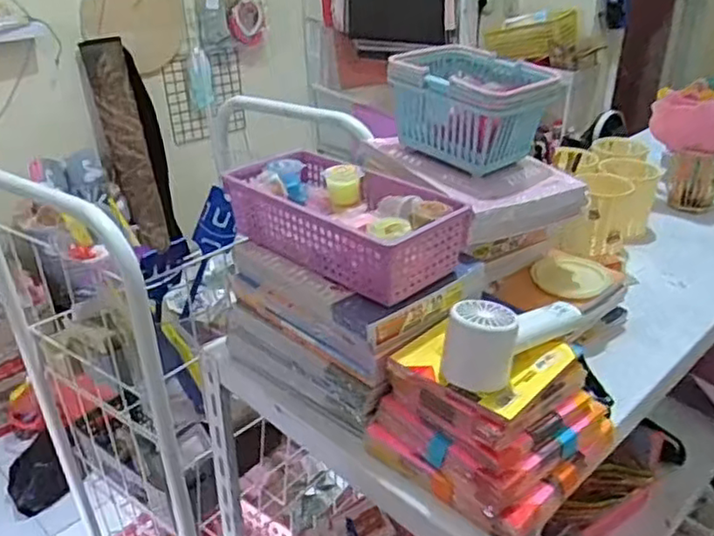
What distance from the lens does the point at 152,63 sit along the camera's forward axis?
2.53 meters

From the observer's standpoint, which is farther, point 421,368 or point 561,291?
point 561,291

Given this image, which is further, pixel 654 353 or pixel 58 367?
pixel 58 367

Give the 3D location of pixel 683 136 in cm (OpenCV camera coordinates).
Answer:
(49.9, -20.1, 100.5)

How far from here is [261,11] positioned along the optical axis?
2569 mm

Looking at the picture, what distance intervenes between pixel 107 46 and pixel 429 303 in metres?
2.11

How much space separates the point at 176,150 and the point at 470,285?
229.2 cm

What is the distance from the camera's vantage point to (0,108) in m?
2.21

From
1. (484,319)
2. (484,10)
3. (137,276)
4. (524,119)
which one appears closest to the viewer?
(484,319)

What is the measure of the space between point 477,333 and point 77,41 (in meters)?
2.23

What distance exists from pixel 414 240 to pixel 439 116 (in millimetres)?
196

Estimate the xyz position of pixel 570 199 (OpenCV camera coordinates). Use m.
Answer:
(0.225, -0.072, 0.695)

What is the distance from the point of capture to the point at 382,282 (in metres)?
0.57

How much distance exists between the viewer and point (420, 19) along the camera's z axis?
2129 millimetres

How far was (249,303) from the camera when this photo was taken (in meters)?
0.69

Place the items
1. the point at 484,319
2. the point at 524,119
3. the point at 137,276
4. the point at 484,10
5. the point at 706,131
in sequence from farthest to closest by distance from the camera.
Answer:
the point at 484,10
the point at 706,131
the point at 137,276
the point at 524,119
the point at 484,319

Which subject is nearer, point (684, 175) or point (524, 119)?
point (524, 119)

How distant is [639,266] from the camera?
2.898 ft

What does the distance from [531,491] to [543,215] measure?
0.30 m

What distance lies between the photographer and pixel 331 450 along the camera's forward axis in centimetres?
63.0

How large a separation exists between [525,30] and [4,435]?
81.69 inches

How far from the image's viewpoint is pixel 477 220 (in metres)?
0.63

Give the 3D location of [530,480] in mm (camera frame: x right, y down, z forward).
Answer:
(137, 168, 521)
